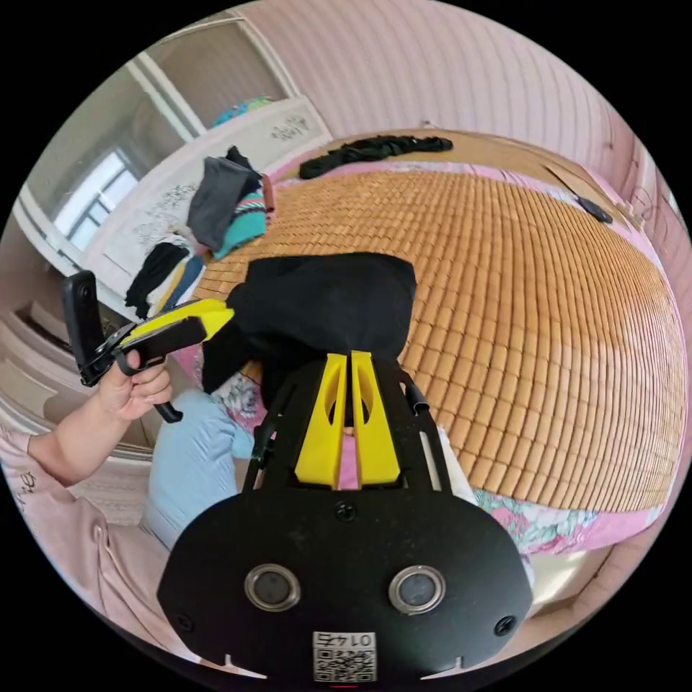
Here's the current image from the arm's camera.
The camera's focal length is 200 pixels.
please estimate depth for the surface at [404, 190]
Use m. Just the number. 0.452
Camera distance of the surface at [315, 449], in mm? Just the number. 65
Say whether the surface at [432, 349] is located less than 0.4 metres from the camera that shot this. Yes.
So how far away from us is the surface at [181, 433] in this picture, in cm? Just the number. 30.6
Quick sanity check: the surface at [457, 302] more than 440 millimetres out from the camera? No.
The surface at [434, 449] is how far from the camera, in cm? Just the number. 6.4
